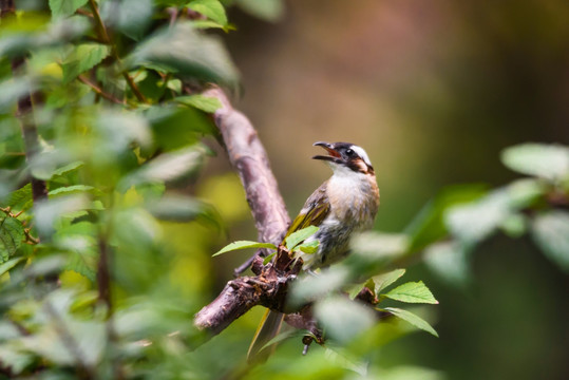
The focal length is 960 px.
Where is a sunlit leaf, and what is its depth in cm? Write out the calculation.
Location: (167, 167)
Edges: (121, 184), (204, 153)
Span in pixels = √((204 − 121)² + (184 − 153)²) = 89 px
Real span ≈ 4.9 cm
Depth = focal length × real span ÷ span in pixels = 960 × 4.9 ÷ 89 = 52.9 cm
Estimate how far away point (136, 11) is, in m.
0.56
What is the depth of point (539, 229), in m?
0.50
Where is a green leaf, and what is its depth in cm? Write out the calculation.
Location: (186, 55)
Edges: (138, 45), (233, 64)
Span in pixels = √((233 − 138)² + (64 − 45)²) = 97 px
Real span ≈ 5.3 cm
Depth = focal length × real span ÷ span in pixels = 960 × 5.3 ÷ 97 = 52.5 cm
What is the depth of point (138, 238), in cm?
51.5
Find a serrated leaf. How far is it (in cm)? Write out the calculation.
Location: (243, 246)
Edges: (212, 254), (273, 244)
Span in pixels = √((273 − 212)² + (254 − 244)²) = 62 px
Real span ≈ 4.8 cm
Depth = focal length × real span ÷ span in pixels = 960 × 4.8 ÷ 62 = 74.3 cm
